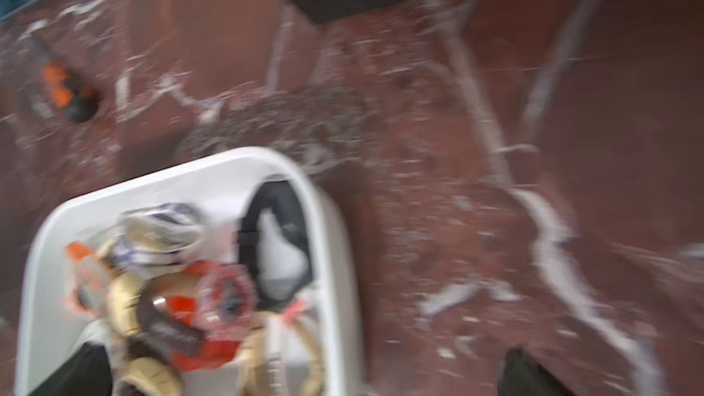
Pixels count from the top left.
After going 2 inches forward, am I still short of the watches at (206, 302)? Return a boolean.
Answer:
True
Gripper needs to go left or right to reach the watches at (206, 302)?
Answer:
That's left.
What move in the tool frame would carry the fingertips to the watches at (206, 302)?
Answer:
Shift 2.1 inches to the left, 3.8 inches down and 4.3 inches forward.
